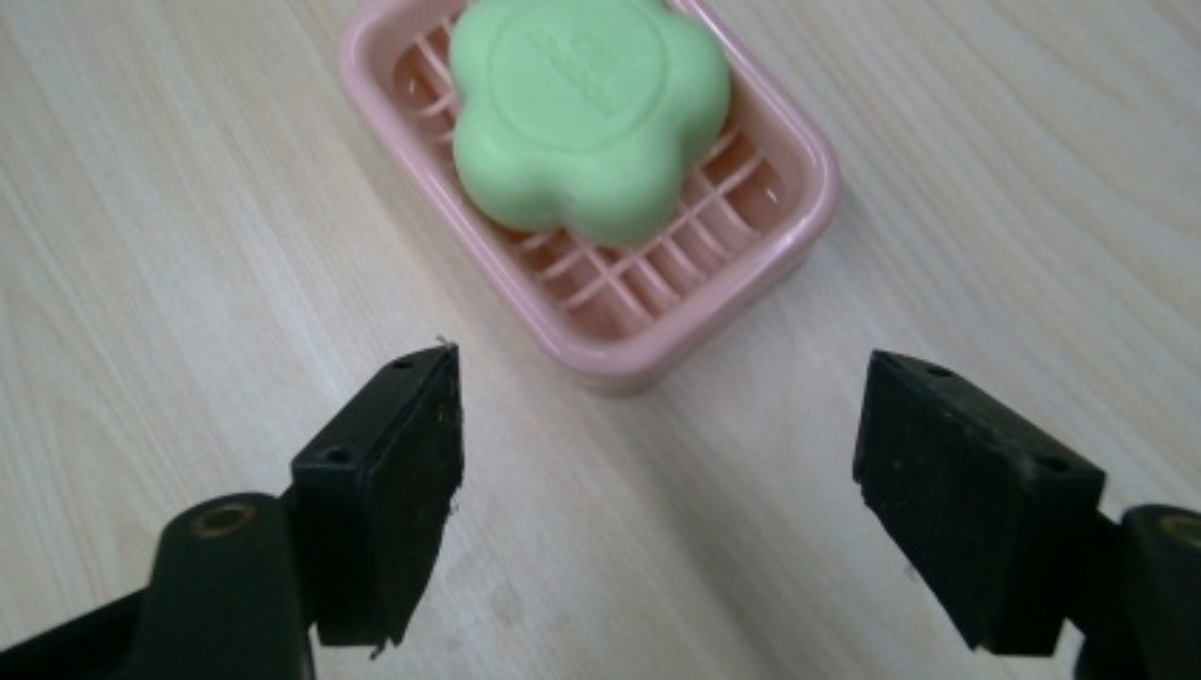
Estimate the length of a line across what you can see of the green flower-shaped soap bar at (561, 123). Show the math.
True span ≈ 5.8 cm
Edges: (457, 123), (720, 123)
Span in pixels = 720 - 457 = 263 px
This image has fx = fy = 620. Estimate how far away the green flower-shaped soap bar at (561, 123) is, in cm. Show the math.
Depth = focal length * true span / span in pixels = 620 * 5.8 / 263 = 13.7 cm
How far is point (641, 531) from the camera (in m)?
0.166
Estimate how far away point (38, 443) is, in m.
0.180
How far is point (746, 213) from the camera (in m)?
0.170
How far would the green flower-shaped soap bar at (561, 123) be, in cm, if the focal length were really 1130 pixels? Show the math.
Depth = focal length * true span / span in pixels = 1130 * 5.8 / 263 = 24.9 cm
